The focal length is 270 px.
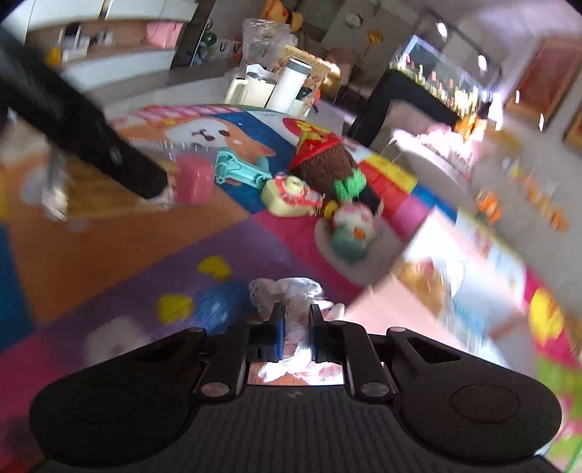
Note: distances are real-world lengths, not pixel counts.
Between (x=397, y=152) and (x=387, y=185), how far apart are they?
3.890 ft

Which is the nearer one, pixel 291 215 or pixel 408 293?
pixel 408 293

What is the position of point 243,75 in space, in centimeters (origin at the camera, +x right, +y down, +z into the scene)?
(-14.4, -47.5, 64.1)

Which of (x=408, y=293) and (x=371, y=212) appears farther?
(x=371, y=212)

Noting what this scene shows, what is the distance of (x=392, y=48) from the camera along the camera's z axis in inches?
148.51

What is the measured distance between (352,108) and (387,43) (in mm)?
2059

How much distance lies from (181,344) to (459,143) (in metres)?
2.176

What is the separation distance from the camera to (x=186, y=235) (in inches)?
7.55

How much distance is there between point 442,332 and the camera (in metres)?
0.139

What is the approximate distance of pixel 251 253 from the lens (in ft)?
0.691

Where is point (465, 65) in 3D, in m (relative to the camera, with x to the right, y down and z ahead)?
(1.931, -2.050, 2.108)

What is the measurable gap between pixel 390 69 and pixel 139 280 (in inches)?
98.34

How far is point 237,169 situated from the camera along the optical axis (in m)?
0.256

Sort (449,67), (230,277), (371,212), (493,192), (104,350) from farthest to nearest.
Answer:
1. (449,67)
2. (493,192)
3. (371,212)
4. (230,277)
5. (104,350)

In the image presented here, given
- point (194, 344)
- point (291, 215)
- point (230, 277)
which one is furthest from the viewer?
point (291, 215)

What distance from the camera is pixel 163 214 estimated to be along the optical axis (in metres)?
0.194

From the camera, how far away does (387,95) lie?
190.2 cm

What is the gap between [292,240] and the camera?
24.3 cm

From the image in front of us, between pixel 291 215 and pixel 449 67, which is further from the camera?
pixel 449 67

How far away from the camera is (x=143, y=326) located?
13.2 centimetres

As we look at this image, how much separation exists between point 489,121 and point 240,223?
2.586 m

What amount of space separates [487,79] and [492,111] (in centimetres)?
51.6

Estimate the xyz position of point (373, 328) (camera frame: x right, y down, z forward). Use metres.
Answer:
(0.051, 0.053, 0.165)
